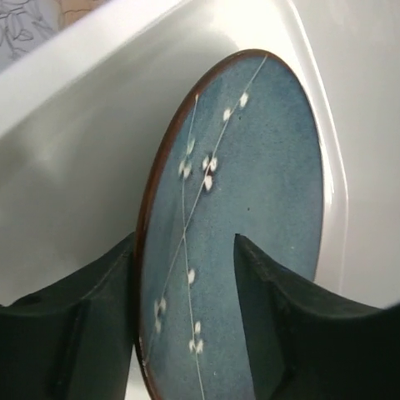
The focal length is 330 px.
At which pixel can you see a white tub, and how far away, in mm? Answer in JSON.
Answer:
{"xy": [99, 125], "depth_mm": 151}

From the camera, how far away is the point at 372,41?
0.23 metres

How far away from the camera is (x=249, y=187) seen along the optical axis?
18.1cm

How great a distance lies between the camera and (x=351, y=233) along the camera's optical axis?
30.8cm

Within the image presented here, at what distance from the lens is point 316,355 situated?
55mm

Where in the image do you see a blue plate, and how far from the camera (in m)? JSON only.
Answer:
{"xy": [249, 166], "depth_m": 0.178}

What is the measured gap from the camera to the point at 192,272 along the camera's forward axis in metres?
0.15

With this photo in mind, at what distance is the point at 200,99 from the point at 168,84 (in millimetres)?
52

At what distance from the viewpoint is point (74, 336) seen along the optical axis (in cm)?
6.1

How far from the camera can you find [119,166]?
0.528 ft

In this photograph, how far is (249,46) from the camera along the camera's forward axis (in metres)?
0.22

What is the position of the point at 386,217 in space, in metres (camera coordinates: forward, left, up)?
(0.295, -0.167, -0.016)

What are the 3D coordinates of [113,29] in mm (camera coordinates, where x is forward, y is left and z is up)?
(69, 18, 36)

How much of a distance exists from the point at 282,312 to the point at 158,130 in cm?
12.6

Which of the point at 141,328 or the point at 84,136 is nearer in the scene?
the point at 141,328

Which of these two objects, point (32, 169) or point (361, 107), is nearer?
point (32, 169)

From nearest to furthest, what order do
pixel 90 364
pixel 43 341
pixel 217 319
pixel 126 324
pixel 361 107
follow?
pixel 43 341 < pixel 90 364 < pixel 126 324 < pixel 217 319 < pixel 361 107

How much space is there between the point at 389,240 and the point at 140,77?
253 millimetres

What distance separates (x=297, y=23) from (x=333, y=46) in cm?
3.3
